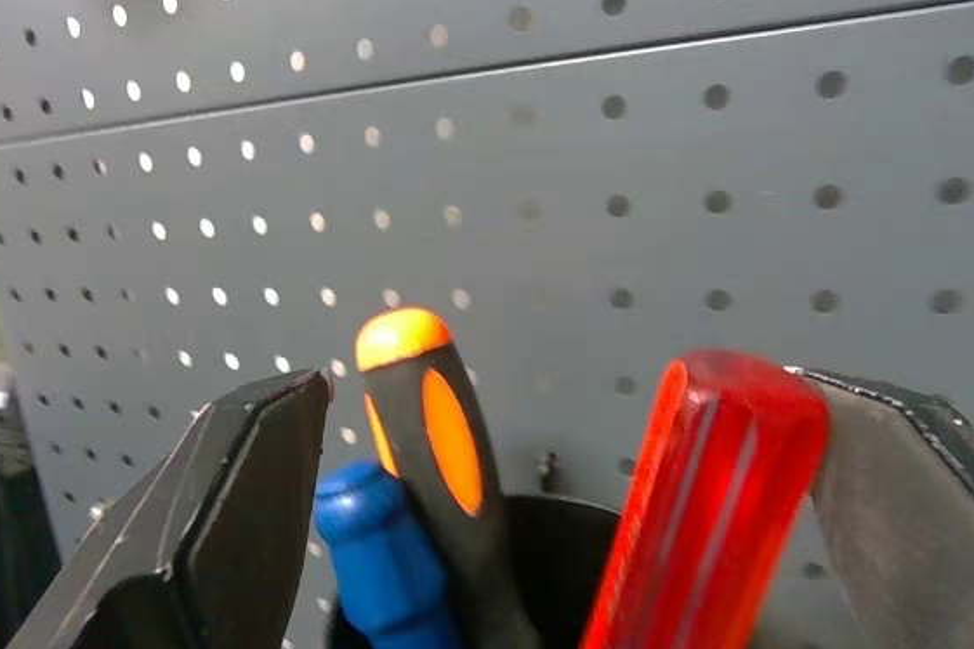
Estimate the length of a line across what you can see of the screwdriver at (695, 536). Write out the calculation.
Physical size ≈ 2.2 cm
Edges: (622, 514), (778, 561)
Size in the image = √((778 - 622)² + (561 - 514)²) = 163 px
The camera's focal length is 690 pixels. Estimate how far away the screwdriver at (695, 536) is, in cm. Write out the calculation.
Depth = focal length × physical size / size in the image = 690 × 2.2 / 163 = 9.3 cm
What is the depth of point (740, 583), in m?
0.10
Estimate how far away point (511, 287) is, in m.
0.19
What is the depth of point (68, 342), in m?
0.29
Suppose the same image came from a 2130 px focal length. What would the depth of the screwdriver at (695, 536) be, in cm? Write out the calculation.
Depth = focal length × physical size / size in the image = 2130 × 2.2 / 163 = 28.7 cm
